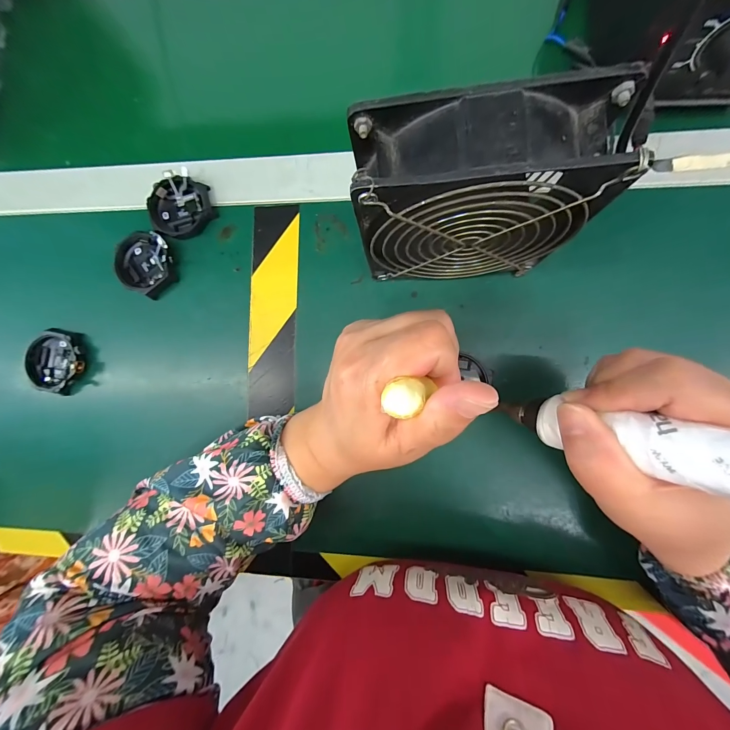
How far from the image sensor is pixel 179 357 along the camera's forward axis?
26.9 cm

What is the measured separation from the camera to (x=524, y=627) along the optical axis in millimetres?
165

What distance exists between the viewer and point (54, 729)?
0.127m

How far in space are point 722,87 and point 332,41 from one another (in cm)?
88.9

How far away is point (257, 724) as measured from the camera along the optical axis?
0.436 feet

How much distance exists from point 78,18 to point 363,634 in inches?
28.51

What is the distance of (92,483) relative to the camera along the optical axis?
0.488 meters

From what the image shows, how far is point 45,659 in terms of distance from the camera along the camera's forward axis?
149 millimetres

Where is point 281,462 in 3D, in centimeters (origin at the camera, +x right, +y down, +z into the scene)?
(-4.8, 5.6, 17.9)

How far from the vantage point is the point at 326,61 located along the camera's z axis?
2.594 feet

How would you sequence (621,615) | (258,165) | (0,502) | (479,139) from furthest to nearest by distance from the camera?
(0,502), (258,165), (621,615), (479,139)

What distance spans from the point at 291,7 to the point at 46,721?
1125 millimetres

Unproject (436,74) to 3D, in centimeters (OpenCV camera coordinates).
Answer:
(23.2, -94.6, 101.2)

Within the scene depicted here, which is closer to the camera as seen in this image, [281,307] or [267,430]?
[267,430]

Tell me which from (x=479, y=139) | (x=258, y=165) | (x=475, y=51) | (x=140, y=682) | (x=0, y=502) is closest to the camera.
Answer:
(x=479, y=139)

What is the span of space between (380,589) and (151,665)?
0.118 meters

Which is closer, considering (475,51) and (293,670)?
(293,670)

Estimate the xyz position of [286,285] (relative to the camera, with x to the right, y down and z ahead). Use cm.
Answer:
(-6.5, -6.6, 25.6)

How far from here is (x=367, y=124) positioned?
0.135 meters

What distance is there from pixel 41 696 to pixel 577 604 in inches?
10.58

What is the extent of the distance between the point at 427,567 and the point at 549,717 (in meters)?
0.078

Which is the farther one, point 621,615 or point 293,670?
point 621,615

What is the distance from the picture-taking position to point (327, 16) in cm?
74.3
